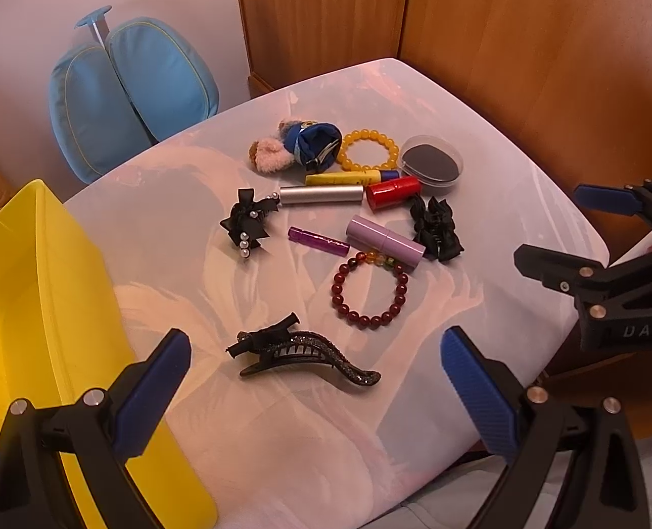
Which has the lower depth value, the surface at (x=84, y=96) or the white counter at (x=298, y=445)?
the white counter at (x=298, y=445)

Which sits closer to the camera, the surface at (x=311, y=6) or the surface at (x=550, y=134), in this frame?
the surface at (x=550, y=134)

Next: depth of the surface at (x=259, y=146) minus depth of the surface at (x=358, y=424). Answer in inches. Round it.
4in

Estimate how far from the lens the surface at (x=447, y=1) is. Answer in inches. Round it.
13in

